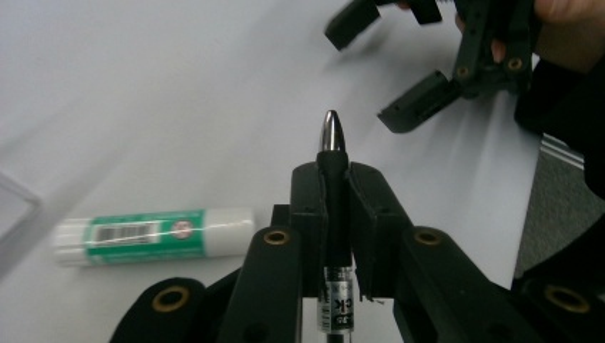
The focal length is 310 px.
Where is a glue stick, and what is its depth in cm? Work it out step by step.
Pixel: (141, 237)
Edges: (55, 243), (254, 229)
Span in the image = √((254 − 55)² + (243 − 229)²) = 199 px
Real span ≈ 9.5 cm
Distance = focal length × real span / span in the image = 310 × 9.5 / 199 = 14.8 cm
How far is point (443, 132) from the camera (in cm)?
23.2
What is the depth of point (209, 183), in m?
0.195
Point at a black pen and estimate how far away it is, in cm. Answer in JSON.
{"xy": [334, 300], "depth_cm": 9.0}
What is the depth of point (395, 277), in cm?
7.5
